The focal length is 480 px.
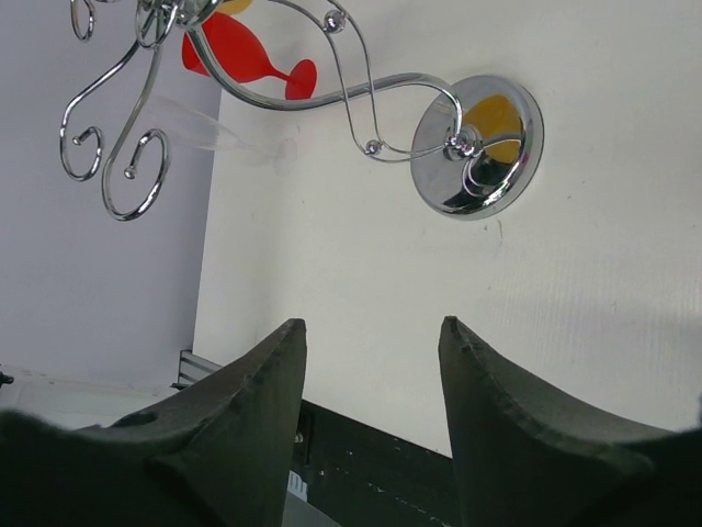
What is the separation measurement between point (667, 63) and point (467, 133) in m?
0.171

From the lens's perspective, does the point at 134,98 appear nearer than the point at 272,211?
No

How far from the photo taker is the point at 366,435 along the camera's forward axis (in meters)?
0.557

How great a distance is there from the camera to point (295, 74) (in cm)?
72.6

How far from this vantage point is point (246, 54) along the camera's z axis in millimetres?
641

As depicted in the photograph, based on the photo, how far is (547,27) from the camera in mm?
435

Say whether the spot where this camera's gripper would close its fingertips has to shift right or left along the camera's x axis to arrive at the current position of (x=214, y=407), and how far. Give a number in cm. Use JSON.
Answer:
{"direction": "left", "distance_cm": 3.0}

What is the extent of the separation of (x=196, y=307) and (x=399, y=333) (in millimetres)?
535

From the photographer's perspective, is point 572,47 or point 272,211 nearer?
point 572,47

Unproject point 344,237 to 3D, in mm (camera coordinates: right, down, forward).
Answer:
(-7, -33, 615)

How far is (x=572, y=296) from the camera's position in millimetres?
396

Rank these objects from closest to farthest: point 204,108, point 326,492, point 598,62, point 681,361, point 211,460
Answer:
1. point 211,460
2. point 681,361
3. point 598,62
4. point 326,492
5. point 204,108

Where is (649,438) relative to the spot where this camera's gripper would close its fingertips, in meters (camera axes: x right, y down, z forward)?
(0.018, -0.004, -0.110)

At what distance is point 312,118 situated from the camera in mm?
692

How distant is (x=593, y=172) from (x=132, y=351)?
0.801m

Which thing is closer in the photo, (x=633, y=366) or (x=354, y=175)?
(x=633, y=366)

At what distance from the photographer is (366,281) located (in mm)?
579

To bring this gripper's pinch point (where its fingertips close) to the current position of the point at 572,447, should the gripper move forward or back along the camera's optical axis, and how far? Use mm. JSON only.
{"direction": "back", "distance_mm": 102}

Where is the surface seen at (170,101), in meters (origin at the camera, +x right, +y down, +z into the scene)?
(-0.320, -0.288, 0.862)

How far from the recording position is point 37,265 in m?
0.761

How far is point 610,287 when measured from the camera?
0.374 m

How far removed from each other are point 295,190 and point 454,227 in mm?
294

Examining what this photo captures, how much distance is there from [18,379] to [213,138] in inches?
15.21

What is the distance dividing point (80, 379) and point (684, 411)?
2.809 feet

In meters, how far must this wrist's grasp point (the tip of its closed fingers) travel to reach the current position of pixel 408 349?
0.385

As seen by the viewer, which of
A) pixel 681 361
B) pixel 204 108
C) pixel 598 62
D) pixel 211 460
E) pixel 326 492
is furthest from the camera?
pixel 204 108

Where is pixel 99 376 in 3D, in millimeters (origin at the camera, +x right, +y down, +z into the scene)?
(-433, 194, 836)
